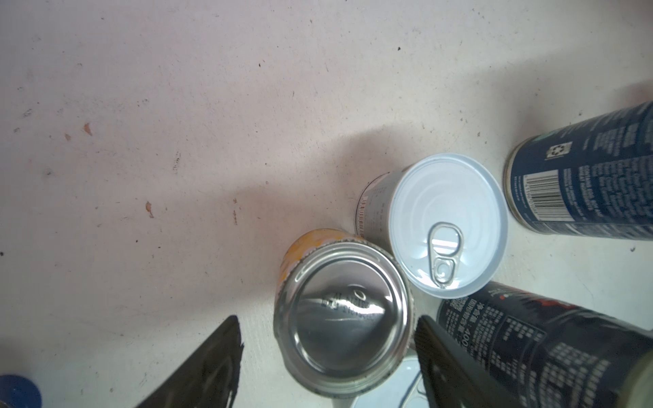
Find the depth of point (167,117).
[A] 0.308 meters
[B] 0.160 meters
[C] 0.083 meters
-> B
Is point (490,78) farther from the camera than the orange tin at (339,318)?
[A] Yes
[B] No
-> A
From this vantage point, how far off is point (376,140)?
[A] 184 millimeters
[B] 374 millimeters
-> A
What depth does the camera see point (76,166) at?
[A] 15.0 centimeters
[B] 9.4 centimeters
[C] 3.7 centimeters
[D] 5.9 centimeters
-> A
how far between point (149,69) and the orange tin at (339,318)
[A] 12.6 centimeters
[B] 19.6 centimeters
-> B
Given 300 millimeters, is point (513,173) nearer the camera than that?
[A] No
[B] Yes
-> B
